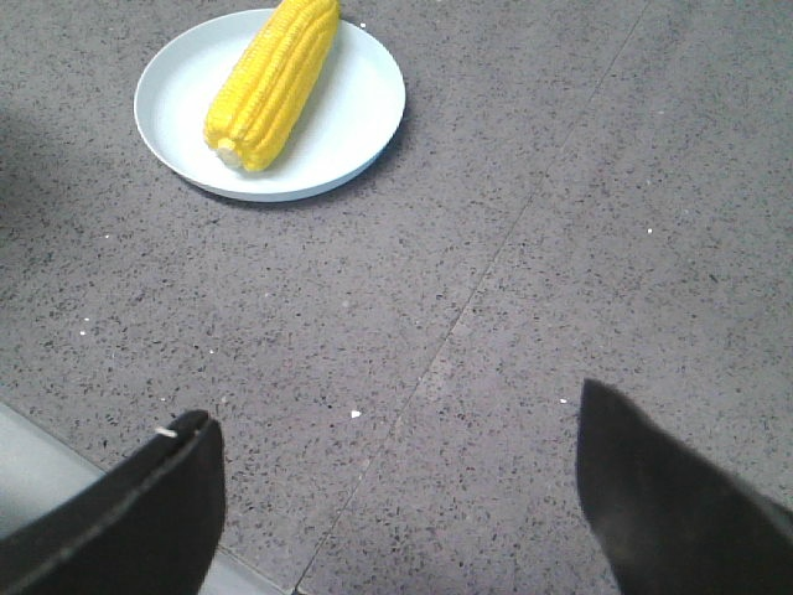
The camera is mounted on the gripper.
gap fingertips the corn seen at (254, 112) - 0.305 meters
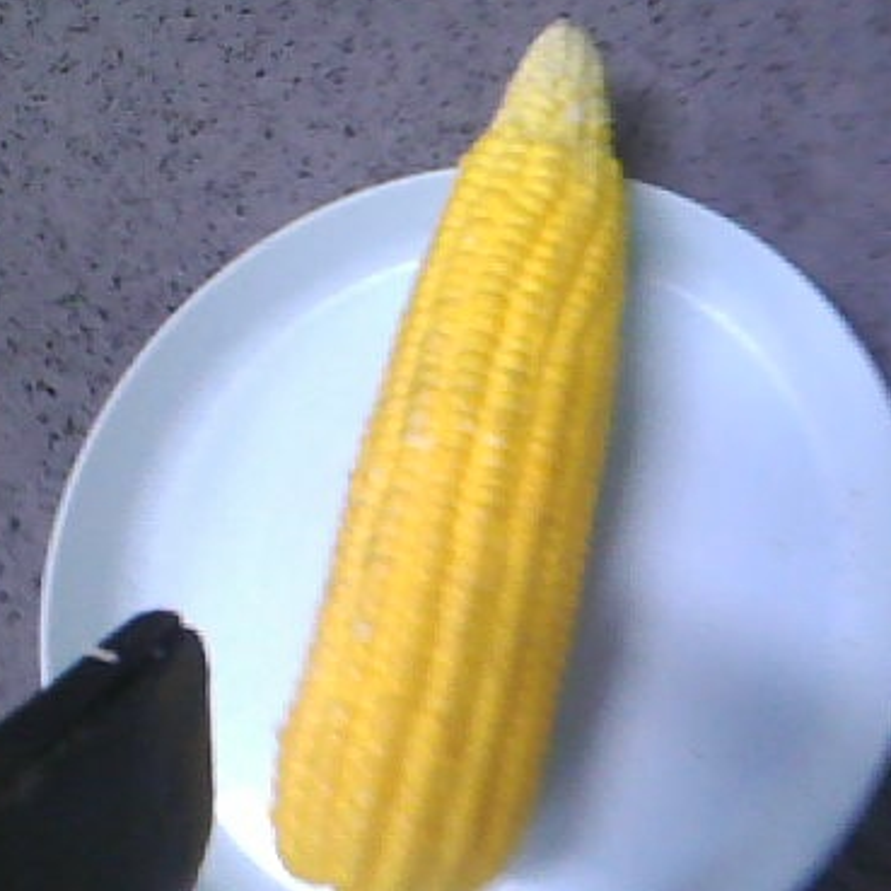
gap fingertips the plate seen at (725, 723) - 0.136 meters
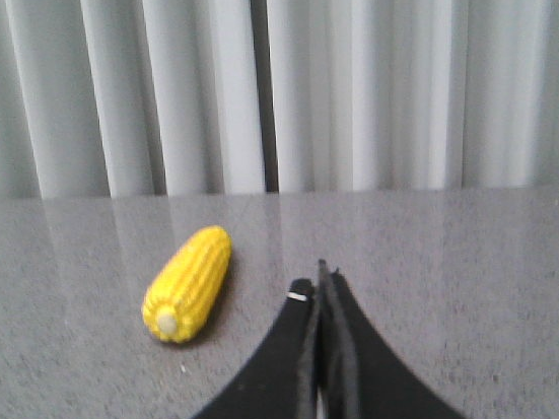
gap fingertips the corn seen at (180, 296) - 0.290 meters
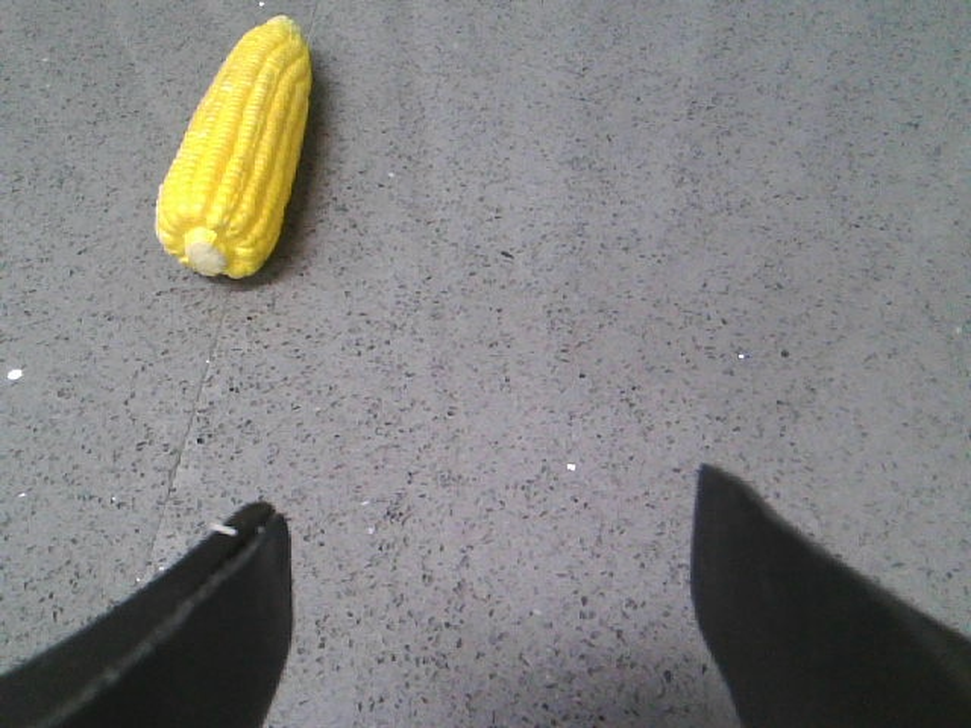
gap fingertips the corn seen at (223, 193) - 0.237 meters
